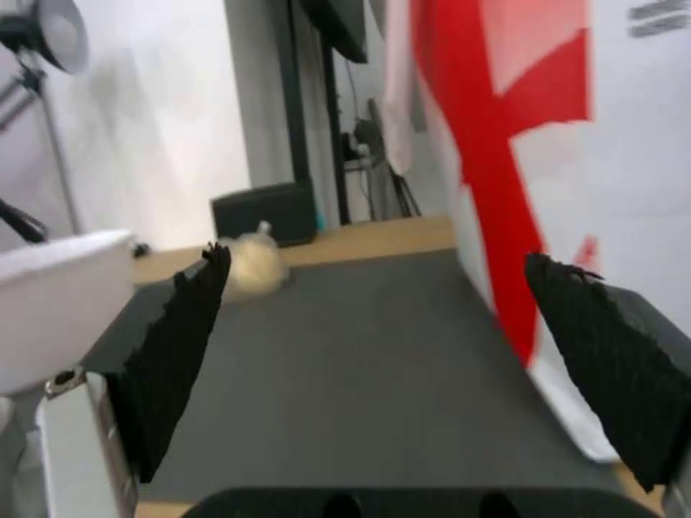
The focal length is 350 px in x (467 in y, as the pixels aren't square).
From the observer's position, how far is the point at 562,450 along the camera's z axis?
229mm

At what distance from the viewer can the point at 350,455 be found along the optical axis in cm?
25.5

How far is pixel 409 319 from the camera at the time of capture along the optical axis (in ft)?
1.346

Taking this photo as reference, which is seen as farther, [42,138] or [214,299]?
[42,138]

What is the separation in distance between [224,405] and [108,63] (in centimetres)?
90.6

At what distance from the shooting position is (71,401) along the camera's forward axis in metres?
0.066

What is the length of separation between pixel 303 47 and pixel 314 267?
885mm

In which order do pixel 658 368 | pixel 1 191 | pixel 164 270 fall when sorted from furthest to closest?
pixel 1 191 → pixel 164 270 → pixel 658 368

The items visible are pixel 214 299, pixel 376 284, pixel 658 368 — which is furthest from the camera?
pixel 376 284

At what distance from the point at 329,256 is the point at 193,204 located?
48.6 cm

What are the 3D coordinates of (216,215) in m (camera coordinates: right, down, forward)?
(-0.278, -0.070, 0.745)

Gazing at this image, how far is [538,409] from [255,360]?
0.275 m

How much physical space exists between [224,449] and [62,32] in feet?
2.664

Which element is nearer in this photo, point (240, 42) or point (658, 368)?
point (658, 368)

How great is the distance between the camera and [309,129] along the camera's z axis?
130.0 centimetres

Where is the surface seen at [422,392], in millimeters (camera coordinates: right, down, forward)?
(65, 86, 300)

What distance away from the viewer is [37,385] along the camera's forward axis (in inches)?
14.78

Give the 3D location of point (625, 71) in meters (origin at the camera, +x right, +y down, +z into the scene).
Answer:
(0.135, -0.068, 0.166)

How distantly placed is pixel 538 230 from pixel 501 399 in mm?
120

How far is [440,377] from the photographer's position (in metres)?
0.313

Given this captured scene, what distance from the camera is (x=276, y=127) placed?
1063mm

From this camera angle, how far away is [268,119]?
1.020 meters
